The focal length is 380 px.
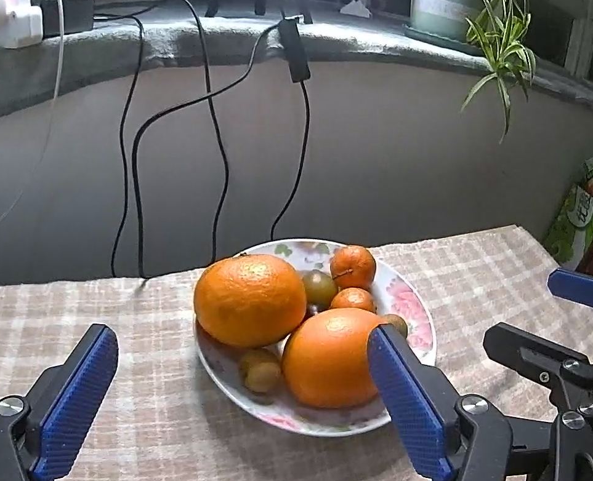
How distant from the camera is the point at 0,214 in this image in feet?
1.188

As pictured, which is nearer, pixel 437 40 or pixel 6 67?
pixel 6 67

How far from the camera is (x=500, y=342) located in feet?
0.499

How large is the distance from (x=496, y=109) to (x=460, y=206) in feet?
0.578

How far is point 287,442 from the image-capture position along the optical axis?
22.1cm

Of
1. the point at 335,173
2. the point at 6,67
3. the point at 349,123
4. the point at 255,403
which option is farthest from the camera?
the point at 335,173

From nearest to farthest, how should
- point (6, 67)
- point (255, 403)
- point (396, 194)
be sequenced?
point (255, 403)
point (6, 67)
point (396, 194)

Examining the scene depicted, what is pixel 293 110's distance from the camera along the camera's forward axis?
16.27 inches

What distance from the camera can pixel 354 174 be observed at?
49.4cm

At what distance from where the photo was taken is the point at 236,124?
1.323 feet

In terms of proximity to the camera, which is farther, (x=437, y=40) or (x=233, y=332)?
(x=437, y=40)

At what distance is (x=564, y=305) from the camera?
0.354 m

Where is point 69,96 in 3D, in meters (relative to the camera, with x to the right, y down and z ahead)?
(-0.228, -0.149, 0.317)

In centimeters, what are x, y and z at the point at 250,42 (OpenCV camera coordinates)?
(-4.1, -20.1, 34.7)

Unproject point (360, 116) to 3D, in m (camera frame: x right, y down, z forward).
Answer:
(0.081, -0.150, 0.443)

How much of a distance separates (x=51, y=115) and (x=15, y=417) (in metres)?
0.345

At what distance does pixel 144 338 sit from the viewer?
0.867ft

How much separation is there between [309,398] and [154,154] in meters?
0.310

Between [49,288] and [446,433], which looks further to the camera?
[49,288]

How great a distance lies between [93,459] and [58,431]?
0.167 metres

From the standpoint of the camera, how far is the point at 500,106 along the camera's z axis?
50.2 cm

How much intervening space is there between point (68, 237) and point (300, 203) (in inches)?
12.01

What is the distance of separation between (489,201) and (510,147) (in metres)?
0.107
